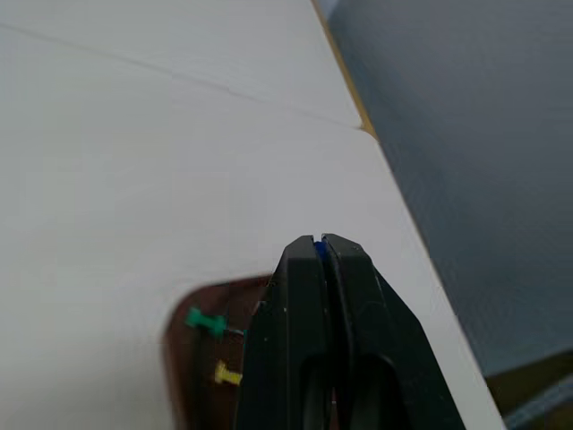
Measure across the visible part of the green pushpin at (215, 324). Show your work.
Physical size ~ 2.1 cm
Endpoints: (188, 313), (235, 333)
Size in the image = sqrt((235 - 188)**2 + (333 - 313)**2) = 51 px
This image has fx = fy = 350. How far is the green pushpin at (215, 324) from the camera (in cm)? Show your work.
Depth = focal length * physical size / size in the image = 350 * 2.1 / 51 = 14.4 cm
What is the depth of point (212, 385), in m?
0.132
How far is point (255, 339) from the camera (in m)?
0.062
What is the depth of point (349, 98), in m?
0.364
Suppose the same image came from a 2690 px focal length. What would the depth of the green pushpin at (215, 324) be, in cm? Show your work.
Depth = focal length * physical size / size in the image = 2690 * 2.1 / 51 = 110.8 cm
